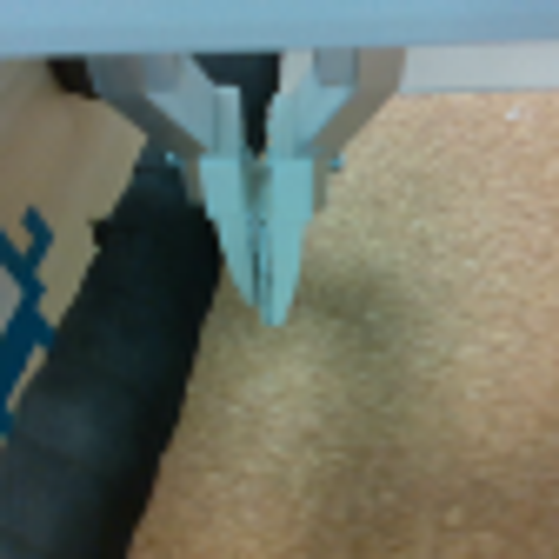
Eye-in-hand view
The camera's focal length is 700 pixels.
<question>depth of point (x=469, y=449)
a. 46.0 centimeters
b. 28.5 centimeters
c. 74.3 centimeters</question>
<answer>b. 28.5 centimeters</answer>
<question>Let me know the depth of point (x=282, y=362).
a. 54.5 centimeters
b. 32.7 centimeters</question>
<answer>b. 32.7 centimeters</answer>
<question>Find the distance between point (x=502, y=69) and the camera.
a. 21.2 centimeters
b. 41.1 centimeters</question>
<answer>b. 41.1 centimeters</answer>
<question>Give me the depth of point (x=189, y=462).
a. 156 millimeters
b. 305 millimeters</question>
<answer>b. 305 millimeters</answer>
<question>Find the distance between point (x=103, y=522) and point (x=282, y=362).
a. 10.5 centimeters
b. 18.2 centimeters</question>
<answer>a. 10.5 centimeters</answer>
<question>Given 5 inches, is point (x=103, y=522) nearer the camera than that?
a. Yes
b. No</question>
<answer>b. No</answer>
